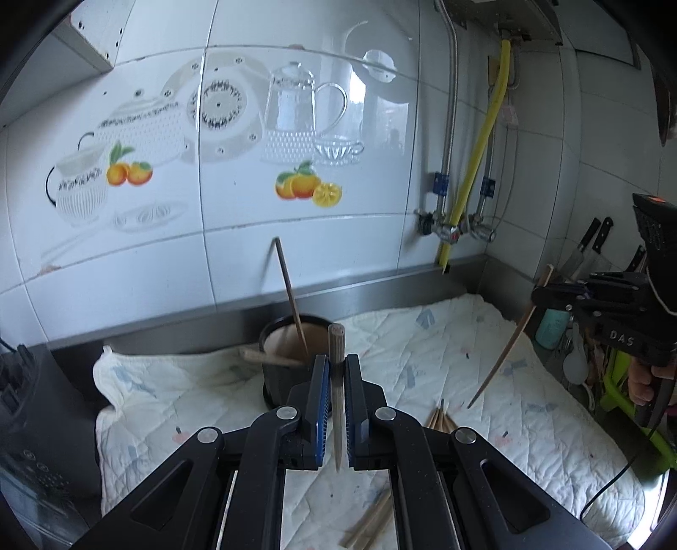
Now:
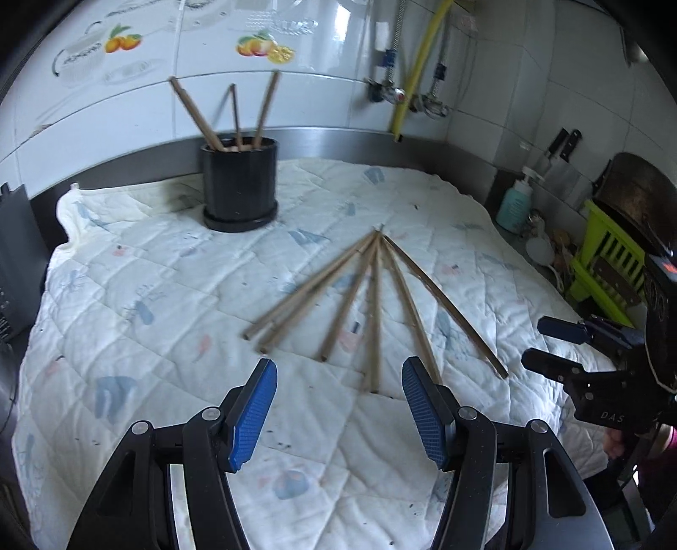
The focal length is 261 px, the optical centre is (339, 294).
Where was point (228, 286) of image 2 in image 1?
[318, 499]
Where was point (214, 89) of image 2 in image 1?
[254, 244]
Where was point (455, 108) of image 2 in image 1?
[497, 216]
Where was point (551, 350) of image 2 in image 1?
[576, 493]
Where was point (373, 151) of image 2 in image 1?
[422, 289]
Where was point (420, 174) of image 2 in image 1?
[465, 300]
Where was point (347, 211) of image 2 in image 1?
[407, 381]
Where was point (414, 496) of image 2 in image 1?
out of view
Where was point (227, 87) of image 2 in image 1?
[269, 242]
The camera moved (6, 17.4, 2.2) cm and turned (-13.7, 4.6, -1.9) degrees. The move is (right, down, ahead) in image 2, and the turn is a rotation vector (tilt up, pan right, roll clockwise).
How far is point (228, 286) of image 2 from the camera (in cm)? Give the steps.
Match in image 1: (318, 499)
Lens distortion: too large to triangulate
Depth by eye ≈ 24.4 cm
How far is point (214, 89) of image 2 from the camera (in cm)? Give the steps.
Match in image 1: (254, 244)
Lens distortion: too large to triangulate
Depth by eye ≈ 27.8 cm
